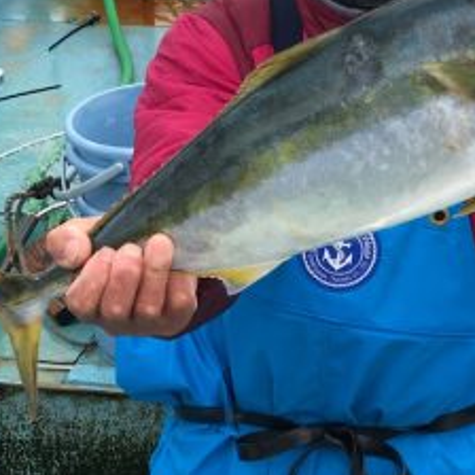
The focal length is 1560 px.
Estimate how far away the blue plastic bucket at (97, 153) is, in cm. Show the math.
Endpoints: (106, 89), (91, 215)
Actual size: about 34.2 cm
Apparent size = sqrt((106 - 91)^2 + (215 - 89)^2) = 127 px
Depth = focal length * actual size / apparent size = 1560 * 34.2 / 127 = 420.1 cm
